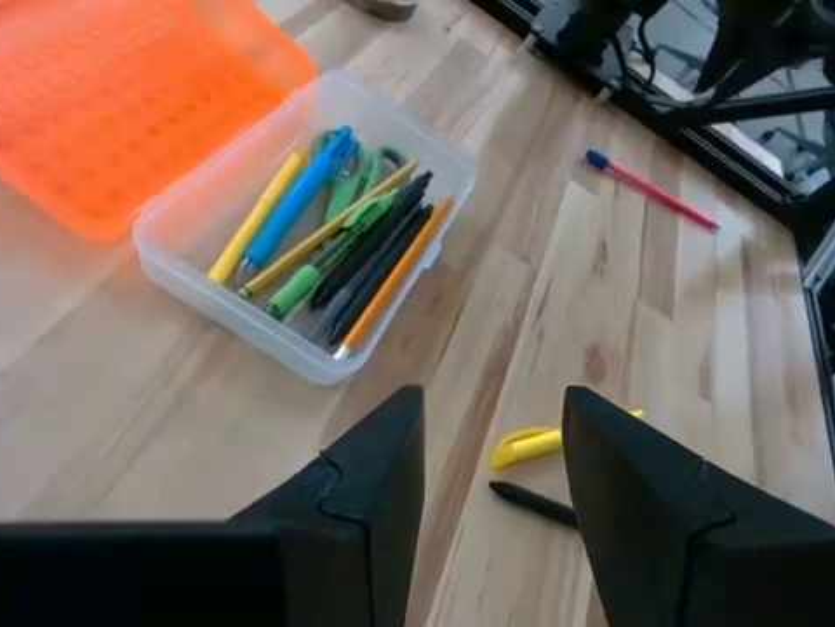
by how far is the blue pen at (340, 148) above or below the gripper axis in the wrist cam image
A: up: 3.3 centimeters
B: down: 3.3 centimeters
A: up: 3.3 centimeters
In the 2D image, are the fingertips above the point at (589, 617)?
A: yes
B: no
A: yes
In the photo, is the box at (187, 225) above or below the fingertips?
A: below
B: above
B: above
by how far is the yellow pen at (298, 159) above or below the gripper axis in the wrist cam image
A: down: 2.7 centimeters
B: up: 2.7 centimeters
B: up: 2.7 centimeters
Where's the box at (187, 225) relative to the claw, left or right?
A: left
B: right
A: left
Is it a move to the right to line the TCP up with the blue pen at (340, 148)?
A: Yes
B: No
B: No
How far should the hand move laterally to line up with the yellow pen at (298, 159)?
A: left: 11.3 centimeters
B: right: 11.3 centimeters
A: left: 11.3 centimeters
